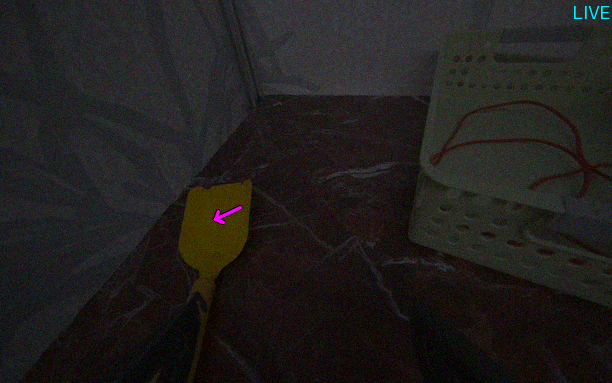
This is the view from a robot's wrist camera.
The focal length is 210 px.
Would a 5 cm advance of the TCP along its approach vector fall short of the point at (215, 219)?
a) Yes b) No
a
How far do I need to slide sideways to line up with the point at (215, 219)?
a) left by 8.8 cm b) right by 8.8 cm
a
